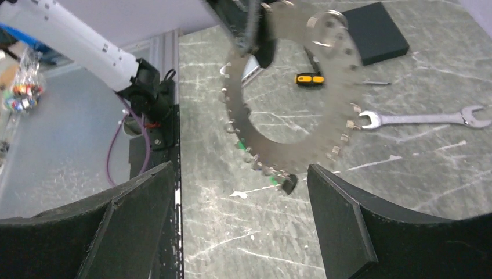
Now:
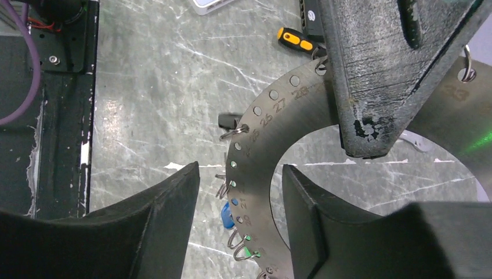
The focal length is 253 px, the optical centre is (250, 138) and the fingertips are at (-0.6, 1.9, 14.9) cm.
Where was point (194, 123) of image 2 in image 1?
[246, 159]
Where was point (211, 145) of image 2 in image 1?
[262, 172]
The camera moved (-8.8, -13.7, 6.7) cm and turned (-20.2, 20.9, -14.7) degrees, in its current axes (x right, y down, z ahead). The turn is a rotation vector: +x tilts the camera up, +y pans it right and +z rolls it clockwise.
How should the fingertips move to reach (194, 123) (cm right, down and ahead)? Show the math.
In image 1: (246, 159)
Lens distortion: small
With the camera's turn undone = (246, 159) rotated by (20.2, -20.9, 14.7) degrees = (153, 51)
Shift in y = 51 - 123 = -72 px
Pixels from centre = 51 - 138 = -87 px
Depth = (focal length * move down - pixels from centre * move ahead) / shift = (253 * (-13.7) - (-87) * 6.7) / (-72) = (-3466.1 - (-582.9)) / (-72) = -2883.2 / (-72) = 40.0 cm
Right of the camera = (x - centre x) * depth / focal length = (194 - 250) * 40.0 / 253 = -8.9 cm
Down from the camera = (y - centre y) * depth / focal length = (123 - 138) * 40.0 / 253 = -2.4 cm
From the fingertips = (right, down, depth) - fingertips = (-8.9, -2.4, 40.0) - (-0.6, 1.9, 14.9) = (-8.3, -4.3, 25.1) cm
If I closed now, would that point be between the fingertips? no
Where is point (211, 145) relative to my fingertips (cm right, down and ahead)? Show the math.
In image 1: (262, 172)
Lens distortion: small
With the camera's turn undone = (262, 172) rotated by (20.2, -20.9, 14.7) degrees = (169, 70)
Shift in y = 70 - 145 = -75 px
Pixels from centre = 70 - 138 = -68 px
Depth = (focal length * move down - pixels from centre * move ahead) / shift = (253 * (-13.7) - (-68) * 6.7) / (-75) = (-3466.1 - (-455.6)) / (-75) = -3010.5 / (-75) = 40.1 cm
Right of the camera = (x - centre x) * depth / focal length = (211 - 250) * 40.1 / 253 = -6.2 cm
Down from the camera = (y - centre y) * depth / focal length = (145 - 138) * 40.1 / 253 = 1.1 cm
From the fingertips = (right, down, depth) - fingertips = (-6.2, 1.1, 40.1) - (-0.6, 1.9, 14.9) = (-5.6, -0.8, 25.2) cm
If I closed now, would that point be between the fingertips? no
